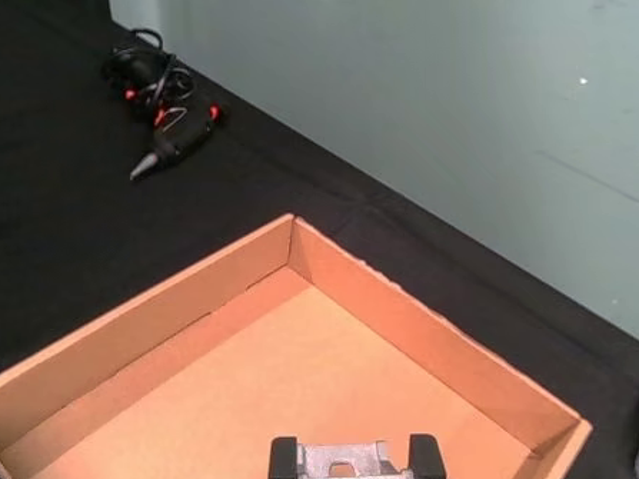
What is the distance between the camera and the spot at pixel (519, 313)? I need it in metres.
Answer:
0.370 m
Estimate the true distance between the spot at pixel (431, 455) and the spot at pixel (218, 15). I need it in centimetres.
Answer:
90.8 cm
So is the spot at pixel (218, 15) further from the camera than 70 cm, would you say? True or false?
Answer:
true
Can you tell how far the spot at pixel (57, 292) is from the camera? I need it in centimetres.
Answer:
32.5 cm
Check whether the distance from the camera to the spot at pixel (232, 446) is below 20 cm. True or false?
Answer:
false
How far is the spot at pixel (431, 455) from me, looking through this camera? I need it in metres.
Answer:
0.149 m
